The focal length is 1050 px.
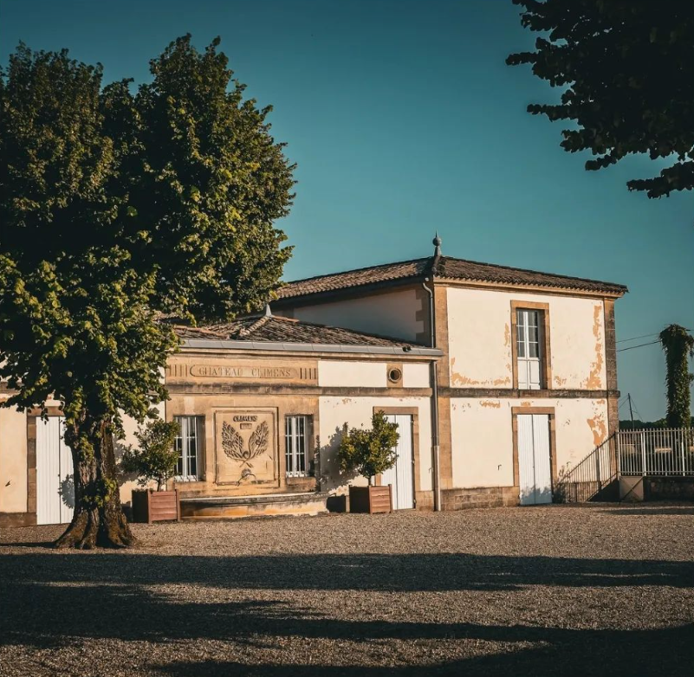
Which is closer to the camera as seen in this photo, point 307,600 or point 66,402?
point 307,600

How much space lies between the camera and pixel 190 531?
16125mm

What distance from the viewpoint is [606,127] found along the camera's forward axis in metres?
6.52

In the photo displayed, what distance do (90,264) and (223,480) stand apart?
23.2 feet

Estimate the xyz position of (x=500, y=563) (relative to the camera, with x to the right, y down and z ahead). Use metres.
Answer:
(1.73, 2.54, 11.86)

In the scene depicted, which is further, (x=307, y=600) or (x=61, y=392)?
(x=61, y=392)

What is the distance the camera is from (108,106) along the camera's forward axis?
13.6 meters

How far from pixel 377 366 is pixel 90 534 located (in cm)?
847

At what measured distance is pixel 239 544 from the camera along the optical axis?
14203mm

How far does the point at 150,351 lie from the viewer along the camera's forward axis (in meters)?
13.0

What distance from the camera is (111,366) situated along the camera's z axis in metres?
12.5

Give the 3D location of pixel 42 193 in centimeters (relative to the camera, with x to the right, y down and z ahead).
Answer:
(-367, -175, 1262)

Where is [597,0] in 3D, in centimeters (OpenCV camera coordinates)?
(143, -193, 599)

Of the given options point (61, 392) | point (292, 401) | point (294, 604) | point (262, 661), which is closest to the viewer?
point (262, 661)

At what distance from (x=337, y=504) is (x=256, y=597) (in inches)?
426

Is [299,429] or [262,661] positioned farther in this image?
[299,429]

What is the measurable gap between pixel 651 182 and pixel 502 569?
5948 millimetres

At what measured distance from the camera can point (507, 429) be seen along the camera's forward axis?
22.9 m

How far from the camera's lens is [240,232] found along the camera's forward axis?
544 inches

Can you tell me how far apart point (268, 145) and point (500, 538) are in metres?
6.49

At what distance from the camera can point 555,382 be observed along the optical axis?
23938 millimetres

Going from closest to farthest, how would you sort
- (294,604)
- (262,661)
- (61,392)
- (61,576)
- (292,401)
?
(262,661)
(294,604)
(61,576)
(61,392)
(292,401)

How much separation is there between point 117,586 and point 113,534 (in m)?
3.85
